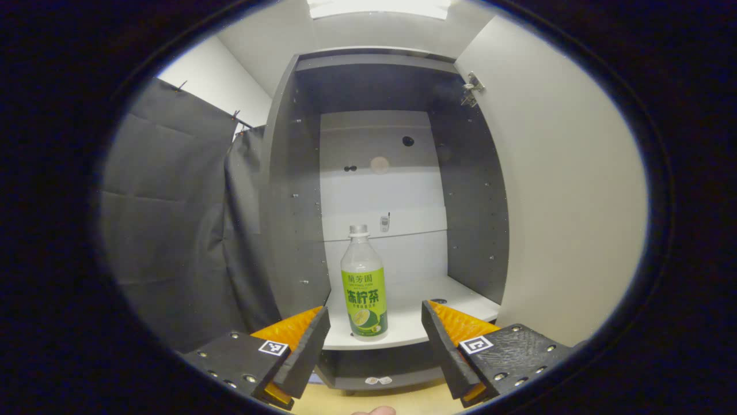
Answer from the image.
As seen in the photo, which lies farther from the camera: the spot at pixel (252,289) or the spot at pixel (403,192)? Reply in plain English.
Of the pair the spot at pixel (252,289) and the spot at pixel (403,192), the one farther out is the spot at pixel (252,289).
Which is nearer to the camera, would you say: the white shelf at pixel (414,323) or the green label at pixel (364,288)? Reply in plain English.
Looking at the white shelf at pixel (414,323) and the green label at pixel (364,288), what sits nearer the lens is the green label.
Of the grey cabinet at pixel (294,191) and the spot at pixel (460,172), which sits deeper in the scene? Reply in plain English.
Between the grey cabinet at pixel (294,191) and the spot at pixel (460,172), the object deeper in the scene is the spot at pixel (460,172).
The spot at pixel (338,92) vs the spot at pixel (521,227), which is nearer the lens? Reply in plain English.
Checking the spot at pixel (338,92) against the spot at pixel (521,227), the one with less depth is the spot at pixel (521,227).
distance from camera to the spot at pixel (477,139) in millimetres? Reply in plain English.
The camera sees the spot at pixel (477,139) at a depth of 325 mm.
